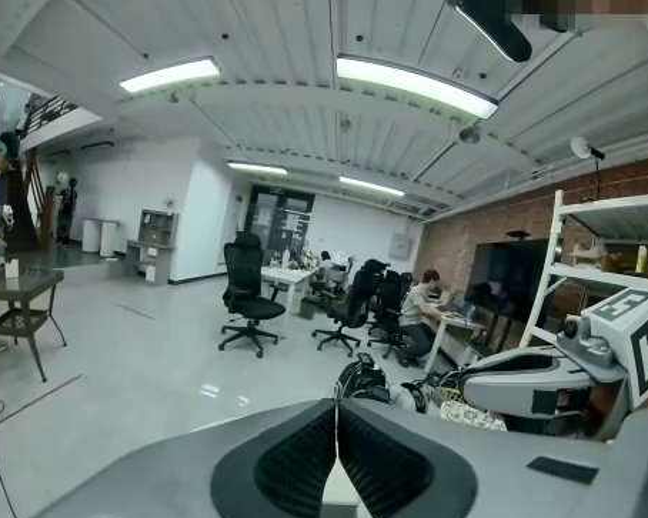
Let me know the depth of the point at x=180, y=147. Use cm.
The camera is 319 centimetres from the point at x=180, y=147.
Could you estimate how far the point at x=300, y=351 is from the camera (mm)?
That's 2118 millimetres.
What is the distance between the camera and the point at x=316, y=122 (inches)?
107 inches or so.
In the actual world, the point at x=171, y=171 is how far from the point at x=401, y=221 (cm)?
They're about 464 centimetres apart.
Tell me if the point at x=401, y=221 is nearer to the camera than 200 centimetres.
No.
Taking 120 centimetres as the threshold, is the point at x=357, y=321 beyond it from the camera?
Yes.
